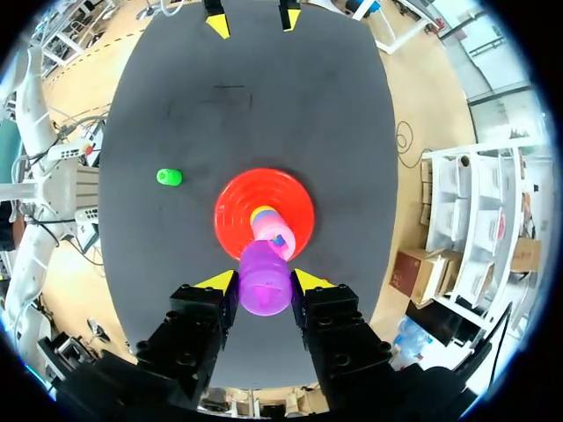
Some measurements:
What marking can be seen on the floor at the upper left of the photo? A dashed or dotted dark line runs across the floor.
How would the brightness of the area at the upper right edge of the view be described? Very bright and washed out
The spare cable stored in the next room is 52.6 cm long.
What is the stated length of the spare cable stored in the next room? The spare cable is stated to be 52.6 cm long.
What's the distance between pixel [169, 321] and the purple cylinder located at [265, 280]? Answer in a sentence. The segment joining pixel [169, 321] and the purple cylinder located at [265, 280] has a length of 5.4 cm.
Which is nearer to the camera, would you say: pixel [240, 278] or pixel [413, 229]? Answer in a sentence. Of pixel [240, 278] and pixel [413, 229], the shallower in depth is pixel [240, 278].
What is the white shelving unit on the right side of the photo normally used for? It is normally used for storing and organising items.
Are the camera and pixel [169, 321] more than 10 cm apart? True or false? false
Straight-line distance, pixel [123, 275] to pixel [413, 229]? Answer in a sentence. The 3D distance between pixel [123, 275] and pixel [413, 229] comes to 175.5 cm.
